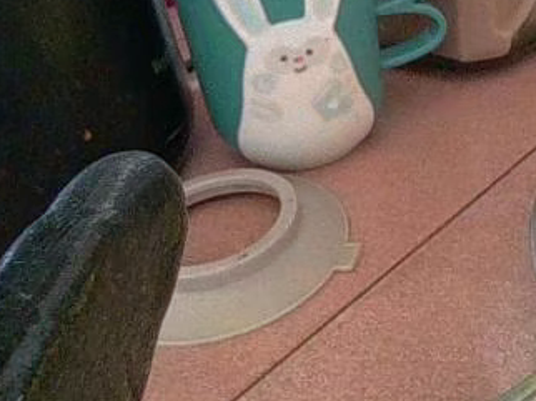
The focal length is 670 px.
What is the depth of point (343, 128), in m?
0.276
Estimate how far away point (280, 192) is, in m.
0.254
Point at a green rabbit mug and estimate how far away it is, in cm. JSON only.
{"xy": [282, 5], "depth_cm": 24.2}
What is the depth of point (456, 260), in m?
0.225
